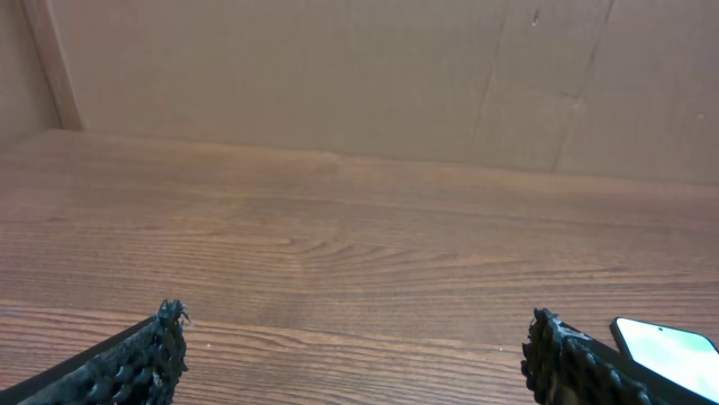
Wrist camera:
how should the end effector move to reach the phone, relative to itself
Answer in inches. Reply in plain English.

Estimate: 10.1 in to the right, 6.6 in down and 5.6 in forward.

